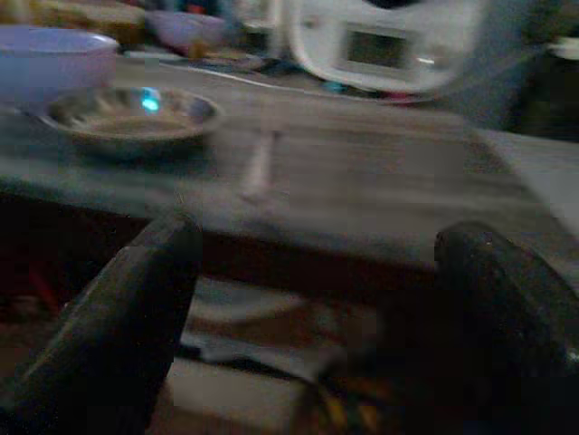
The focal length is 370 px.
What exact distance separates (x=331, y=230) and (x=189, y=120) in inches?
7.09

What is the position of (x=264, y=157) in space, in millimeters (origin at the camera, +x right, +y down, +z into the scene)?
(-18, -45, 296)

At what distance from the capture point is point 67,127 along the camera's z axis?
0.906ft

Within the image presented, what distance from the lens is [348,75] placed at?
540 millimetres

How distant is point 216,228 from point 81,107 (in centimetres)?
17.2

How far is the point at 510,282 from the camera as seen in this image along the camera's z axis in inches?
2.74

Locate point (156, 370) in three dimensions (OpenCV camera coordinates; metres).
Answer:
(-0.026, 0.031, 0.072)

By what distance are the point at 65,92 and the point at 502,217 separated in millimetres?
378

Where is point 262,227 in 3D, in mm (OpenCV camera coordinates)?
(-15, 10, 227)

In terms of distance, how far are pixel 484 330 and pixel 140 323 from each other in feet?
0.222

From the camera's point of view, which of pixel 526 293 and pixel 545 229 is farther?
pixel 545 229

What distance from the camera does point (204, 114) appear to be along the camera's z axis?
0.328 metres

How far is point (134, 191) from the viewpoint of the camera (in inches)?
9.47

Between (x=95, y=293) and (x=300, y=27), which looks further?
(x=300, y=27)

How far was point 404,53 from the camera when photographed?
56.6 centimetres

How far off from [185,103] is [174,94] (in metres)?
0.014

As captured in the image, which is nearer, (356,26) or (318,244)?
(318,244)

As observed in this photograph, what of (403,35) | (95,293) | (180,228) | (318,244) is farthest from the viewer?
(403,35)

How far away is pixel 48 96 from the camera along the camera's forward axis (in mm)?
327

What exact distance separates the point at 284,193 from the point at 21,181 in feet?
0.576

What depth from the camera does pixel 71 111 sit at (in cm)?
29.0

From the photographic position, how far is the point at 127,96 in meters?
0.319

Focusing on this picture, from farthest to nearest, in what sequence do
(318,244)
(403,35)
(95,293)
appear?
(403,35) > (318,244) > (95,293)
